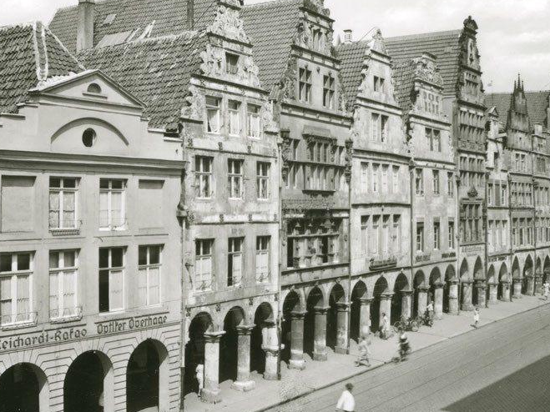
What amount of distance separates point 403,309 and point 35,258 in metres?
28.3

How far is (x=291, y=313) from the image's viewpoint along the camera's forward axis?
36.8m

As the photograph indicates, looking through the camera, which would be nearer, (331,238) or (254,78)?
(254,78)

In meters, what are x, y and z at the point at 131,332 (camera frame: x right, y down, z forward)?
(-5.39, 4.75, 27.48)

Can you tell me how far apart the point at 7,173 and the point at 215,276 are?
428 inches

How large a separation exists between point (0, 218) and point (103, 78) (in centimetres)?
632

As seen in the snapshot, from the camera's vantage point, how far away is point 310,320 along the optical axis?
4533cm

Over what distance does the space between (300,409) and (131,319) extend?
797 centimetres

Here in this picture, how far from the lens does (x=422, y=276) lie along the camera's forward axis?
4974cm

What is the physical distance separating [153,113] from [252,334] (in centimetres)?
1477

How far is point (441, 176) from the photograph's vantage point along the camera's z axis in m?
52.4

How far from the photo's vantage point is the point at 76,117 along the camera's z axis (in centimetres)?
2540

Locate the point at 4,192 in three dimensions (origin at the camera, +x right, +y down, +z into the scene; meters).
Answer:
(-8.75, -0.45, 23.49)

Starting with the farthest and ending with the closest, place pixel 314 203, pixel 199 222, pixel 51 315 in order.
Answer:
pixel 314 203 > pixel 199 222 > pixel 51 315

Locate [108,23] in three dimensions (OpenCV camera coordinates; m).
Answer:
(-10.10, -11.04, 44.15)

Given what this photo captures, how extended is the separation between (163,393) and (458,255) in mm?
31499

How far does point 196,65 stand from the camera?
30.7 meters

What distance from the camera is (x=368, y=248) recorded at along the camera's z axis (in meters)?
43.3

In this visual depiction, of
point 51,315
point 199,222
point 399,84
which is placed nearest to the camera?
point 51,315

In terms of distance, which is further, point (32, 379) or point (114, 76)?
point (114, 76)

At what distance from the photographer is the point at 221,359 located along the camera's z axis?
125 feet

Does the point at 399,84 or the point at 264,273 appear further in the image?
the point at 399,84

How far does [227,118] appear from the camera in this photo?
3198cm
